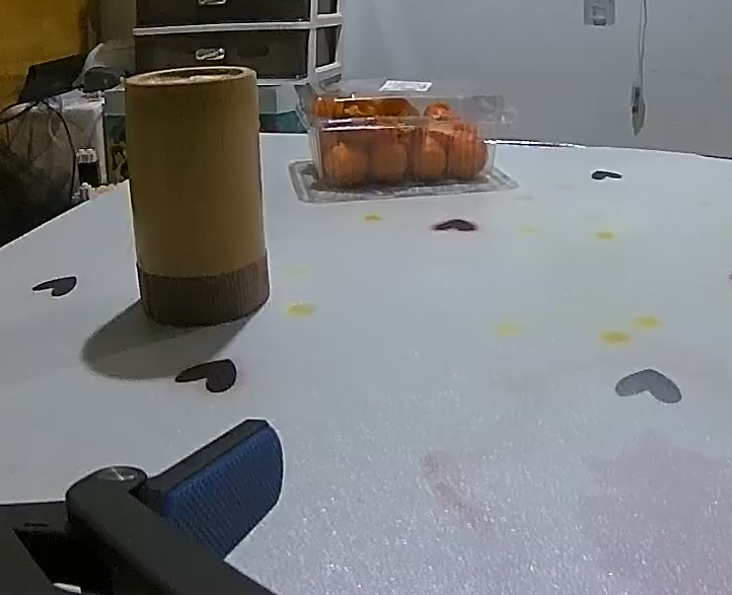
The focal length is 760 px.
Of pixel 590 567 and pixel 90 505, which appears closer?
pixel 90 505

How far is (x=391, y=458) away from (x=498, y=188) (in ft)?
1.230

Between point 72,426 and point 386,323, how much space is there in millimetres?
163

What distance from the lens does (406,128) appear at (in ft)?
1.958

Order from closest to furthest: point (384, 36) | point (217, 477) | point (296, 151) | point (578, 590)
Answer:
1. point (217, 477)
2. point (578, 590)
3. point (296, 151)
4. point (384, 36)

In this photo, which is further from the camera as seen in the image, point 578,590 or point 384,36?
point 384,36

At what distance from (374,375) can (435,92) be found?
13.38 inches

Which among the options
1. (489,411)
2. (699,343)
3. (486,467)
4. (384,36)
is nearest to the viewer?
(486,467)

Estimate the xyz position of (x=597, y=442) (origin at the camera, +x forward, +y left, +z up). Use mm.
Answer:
(274, -86, -56)

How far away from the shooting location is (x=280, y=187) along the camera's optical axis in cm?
62.1

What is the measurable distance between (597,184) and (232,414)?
0.415m

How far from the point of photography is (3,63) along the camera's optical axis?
120.5 cm

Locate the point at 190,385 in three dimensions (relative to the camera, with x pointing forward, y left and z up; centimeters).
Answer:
(32.9, 7.9, -3.9)

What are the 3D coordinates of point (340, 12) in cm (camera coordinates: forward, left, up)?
(130.4, 6.1, 50.9)

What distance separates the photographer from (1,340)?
1.211 ft

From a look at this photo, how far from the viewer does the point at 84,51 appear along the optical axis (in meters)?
1.432

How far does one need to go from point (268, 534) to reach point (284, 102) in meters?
0.984

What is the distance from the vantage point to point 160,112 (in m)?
0.342

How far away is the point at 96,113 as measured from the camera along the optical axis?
1185mm

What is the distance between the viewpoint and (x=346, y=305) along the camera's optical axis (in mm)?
403

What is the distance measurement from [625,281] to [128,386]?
0.908ft

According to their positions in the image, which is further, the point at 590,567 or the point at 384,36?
the point at 384,36

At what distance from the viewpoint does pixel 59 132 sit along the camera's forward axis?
1.168 meters
